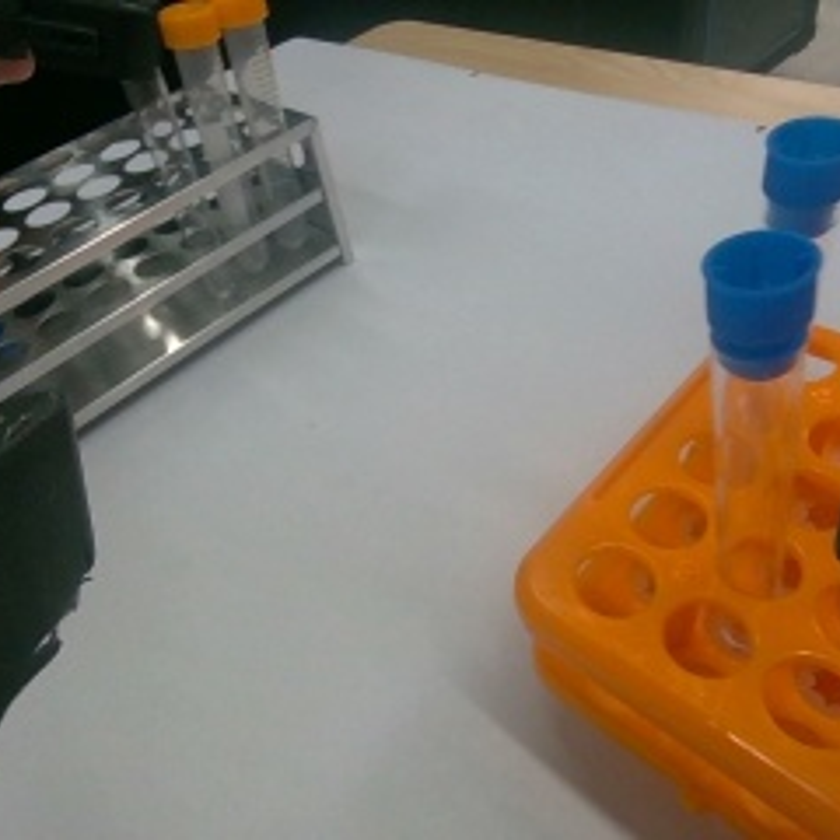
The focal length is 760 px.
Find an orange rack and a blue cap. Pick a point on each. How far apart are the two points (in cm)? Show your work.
Orange rack: at (820, 736), depth ≈ 14.2 cm
Blue cap: at (761, 267), depth ≈ 11.6 cm
Offset in the image plane ≈ 8.6 cm
Depth offset = 14.2 - 11.6 = 2.6 cm
Total distance = √(offset in the image plane² + depth offset²) = √(8.6² + 2.6²) = 9.0 cm
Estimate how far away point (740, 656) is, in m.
0.158
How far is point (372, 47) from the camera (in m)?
0.633
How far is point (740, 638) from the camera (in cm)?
16.0
